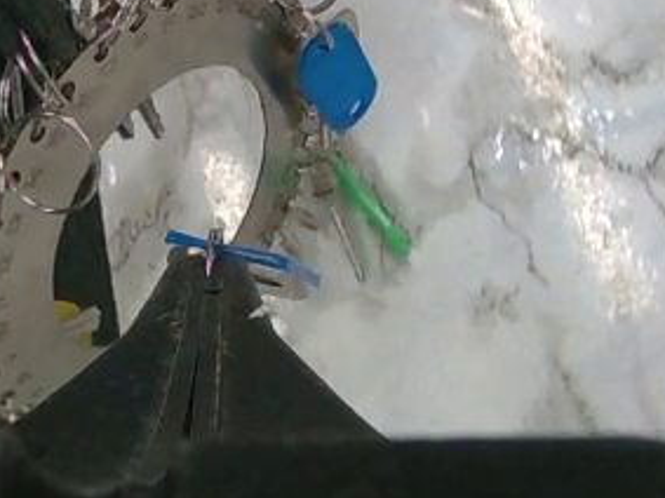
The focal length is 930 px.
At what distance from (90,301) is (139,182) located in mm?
52

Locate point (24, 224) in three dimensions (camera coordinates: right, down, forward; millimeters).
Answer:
(-66, -5, 193)

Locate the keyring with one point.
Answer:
[106, 116]

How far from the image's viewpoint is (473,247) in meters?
0.338

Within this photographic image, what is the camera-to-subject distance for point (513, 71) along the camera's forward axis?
34.7 cm

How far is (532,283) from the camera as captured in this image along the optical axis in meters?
0.331

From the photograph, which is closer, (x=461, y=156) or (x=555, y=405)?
(x=555, y=405)

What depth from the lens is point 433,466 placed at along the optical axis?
0.115 ft

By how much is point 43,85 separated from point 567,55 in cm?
21.9

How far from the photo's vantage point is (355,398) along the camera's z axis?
336 millimetres

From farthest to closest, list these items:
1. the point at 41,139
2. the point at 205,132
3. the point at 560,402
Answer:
the point at 205,132 > the point at 560,402 > the point at 41,139

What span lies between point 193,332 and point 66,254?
0.281 m

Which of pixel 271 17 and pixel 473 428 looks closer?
pixel 271 17

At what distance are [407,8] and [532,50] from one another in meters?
0.051

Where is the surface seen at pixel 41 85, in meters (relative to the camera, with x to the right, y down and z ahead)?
(-0.061, -0.034, 0.186)

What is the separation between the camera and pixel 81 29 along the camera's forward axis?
0.189 meters

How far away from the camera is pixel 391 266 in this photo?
343 millimetres

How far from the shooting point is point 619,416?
0.317 meters
